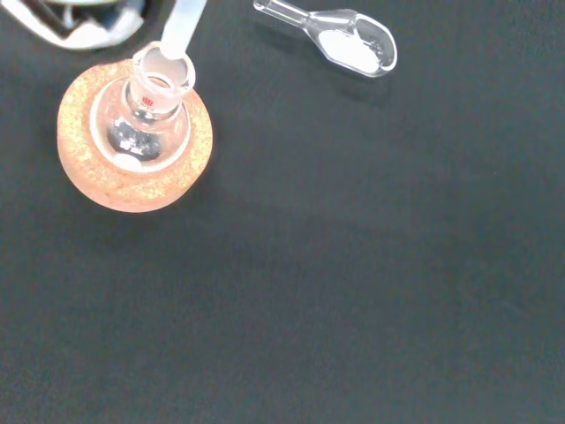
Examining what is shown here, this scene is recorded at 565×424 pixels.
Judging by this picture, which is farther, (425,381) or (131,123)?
(425,381)

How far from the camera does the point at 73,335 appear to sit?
0.278 meters

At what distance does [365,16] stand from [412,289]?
190 mm

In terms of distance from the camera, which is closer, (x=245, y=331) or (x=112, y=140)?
(x=112, y=140)

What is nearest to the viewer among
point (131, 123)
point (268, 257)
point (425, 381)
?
point (131, 123)

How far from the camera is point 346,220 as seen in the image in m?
0.359

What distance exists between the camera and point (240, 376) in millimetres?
308

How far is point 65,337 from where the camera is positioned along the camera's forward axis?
10.89 inches

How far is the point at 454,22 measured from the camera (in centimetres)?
43.9

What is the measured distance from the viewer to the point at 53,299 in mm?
278

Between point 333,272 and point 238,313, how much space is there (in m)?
0.069

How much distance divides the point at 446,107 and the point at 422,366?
19.4 cm

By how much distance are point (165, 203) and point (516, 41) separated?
34.2 cm

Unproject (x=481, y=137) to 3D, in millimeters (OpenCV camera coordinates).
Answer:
(153, -59, 424)

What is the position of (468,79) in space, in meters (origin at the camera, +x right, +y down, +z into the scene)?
(0.146, -0.106, 0.432)

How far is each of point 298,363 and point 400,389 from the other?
7.3 centimetres

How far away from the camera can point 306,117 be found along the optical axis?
1.193ft

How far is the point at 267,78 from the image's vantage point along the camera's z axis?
0.358 metres

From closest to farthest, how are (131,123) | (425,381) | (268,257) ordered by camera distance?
(131,123), (268,257), (425,381)

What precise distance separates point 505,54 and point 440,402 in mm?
287

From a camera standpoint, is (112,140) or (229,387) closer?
(112,140)

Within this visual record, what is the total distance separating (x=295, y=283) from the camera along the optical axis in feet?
1.095

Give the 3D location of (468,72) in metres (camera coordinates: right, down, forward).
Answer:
(0.146, -0.112, 0.433)
